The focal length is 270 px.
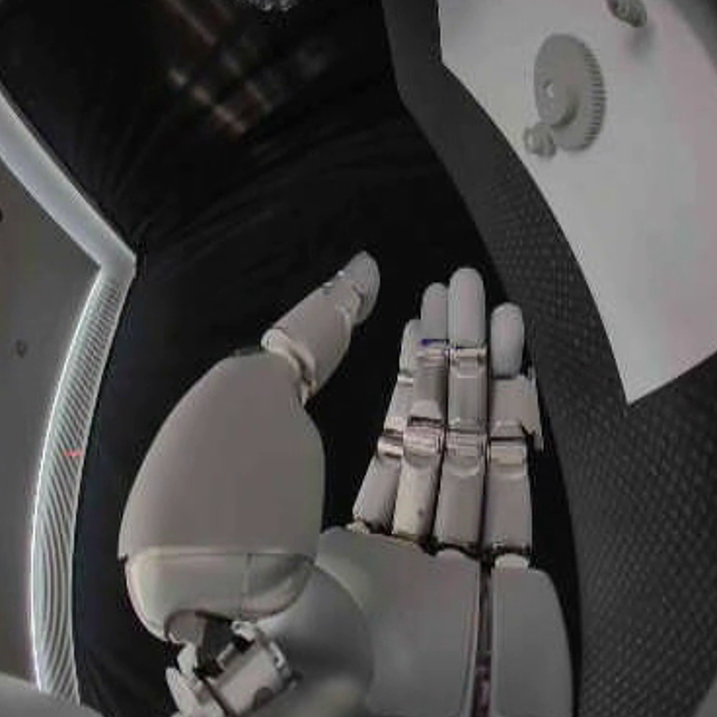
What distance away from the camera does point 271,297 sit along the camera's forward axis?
0.857 m

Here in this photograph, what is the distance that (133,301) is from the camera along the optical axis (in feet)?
3.972

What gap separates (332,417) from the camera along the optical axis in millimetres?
623

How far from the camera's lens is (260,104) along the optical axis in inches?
38.46

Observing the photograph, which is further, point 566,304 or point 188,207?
point 188,207

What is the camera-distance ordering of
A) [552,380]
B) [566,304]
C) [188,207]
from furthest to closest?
[188,207] → [552,380] → [566,304]

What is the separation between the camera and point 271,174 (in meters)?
1.089

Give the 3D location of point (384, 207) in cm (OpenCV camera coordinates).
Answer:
(9.1, -40.3, 84.7)

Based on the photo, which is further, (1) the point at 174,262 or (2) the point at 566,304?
(1) the point at 174,262

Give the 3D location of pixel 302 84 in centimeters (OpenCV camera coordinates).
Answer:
(-22.5, -97.4, 94.5)

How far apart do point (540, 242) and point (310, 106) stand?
1266mm

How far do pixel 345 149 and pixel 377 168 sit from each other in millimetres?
194

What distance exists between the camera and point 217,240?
3.513 ft

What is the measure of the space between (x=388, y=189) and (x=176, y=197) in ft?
3.969

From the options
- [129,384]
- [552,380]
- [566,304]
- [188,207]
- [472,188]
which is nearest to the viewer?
[566,304]

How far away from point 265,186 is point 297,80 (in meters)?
0.413

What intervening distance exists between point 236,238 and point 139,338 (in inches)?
26.40

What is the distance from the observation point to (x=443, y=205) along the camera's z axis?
0.789 metres

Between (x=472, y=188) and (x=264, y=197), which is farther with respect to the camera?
(x=264, y=197)

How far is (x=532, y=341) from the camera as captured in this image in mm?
236

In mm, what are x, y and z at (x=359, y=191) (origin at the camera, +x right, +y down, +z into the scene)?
(8, -477, 898)

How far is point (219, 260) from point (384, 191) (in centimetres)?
70.5

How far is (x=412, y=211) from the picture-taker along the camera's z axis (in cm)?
81.3
